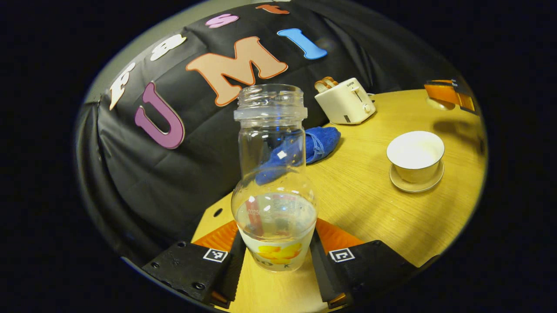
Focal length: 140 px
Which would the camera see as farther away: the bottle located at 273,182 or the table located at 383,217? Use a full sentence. Between the bottle located at 273,182 and the table located at 383,217, the more distant from the lens is the table.
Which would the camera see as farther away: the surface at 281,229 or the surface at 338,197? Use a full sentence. Between the surface at 281,229 and the surface at 338,197, the more distant from the lens is the surface at 338,197.
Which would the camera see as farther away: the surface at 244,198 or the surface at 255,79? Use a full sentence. Between the surface at 244,198 and the surface at 255,79, the more distant from the lens is the surface at 255,79.
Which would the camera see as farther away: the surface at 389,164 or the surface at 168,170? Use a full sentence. Between the surface at 389,164 and the surface at 168,170, the more distant from the lens is the surface at 168,170.
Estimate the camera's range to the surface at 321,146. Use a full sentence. Relative to the camera, the surface at 321,146 sits at a depth of 12.9 inches.
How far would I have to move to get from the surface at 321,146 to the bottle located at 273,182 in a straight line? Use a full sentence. The segment joining the surface at 321,146 and the bottle located at 273,182 has a length of 10.8 inches.
